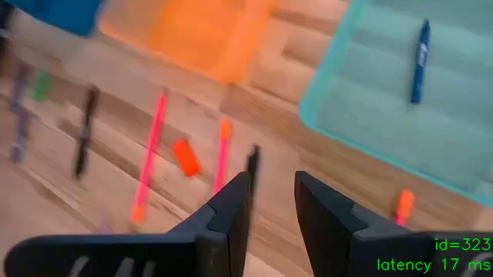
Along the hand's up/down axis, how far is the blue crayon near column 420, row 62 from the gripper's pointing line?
up by 4.0 centimeters
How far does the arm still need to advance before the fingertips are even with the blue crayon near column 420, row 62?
around 16.9 centimeters
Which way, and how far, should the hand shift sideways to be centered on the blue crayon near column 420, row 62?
right by 16.2 centimeters
